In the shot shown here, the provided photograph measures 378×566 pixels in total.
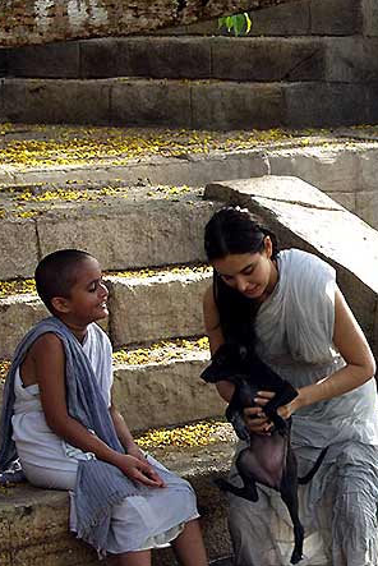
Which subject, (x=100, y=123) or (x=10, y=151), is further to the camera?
(x=100, y=123)

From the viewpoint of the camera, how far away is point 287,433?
26.0 ft

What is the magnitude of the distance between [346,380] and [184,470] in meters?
0.86

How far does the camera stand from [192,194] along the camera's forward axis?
1120 centimetres

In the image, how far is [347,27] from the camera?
15770 millimetres

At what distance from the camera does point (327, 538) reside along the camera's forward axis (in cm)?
822

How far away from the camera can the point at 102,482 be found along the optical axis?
26.0 feet

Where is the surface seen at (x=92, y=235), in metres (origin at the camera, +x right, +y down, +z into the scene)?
(-0.42, -0.20, 10.32)

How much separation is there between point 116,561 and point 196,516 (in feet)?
1.31

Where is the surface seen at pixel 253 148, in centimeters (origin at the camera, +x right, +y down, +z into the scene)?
(34, -71, 1264)

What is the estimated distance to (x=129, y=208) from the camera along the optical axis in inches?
418

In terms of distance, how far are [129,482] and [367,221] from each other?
4700 mm

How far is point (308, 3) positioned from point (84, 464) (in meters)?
8.34

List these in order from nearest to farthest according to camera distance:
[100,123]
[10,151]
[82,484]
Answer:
[82,484]
[10,151]
[100,123]

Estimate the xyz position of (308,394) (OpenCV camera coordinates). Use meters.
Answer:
(0.39, 0.37, 7.91)

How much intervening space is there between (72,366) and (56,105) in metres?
8.44

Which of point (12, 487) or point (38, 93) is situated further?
point (38, 93)

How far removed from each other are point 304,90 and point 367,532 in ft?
24.9

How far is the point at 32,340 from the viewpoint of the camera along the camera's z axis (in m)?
8.24

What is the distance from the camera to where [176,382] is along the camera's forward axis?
9683 millimetres

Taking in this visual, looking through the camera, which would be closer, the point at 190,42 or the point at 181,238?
the point at 181,238

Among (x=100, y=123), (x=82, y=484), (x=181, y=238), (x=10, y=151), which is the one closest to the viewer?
(x=82, y=484)

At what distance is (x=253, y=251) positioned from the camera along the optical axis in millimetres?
7717
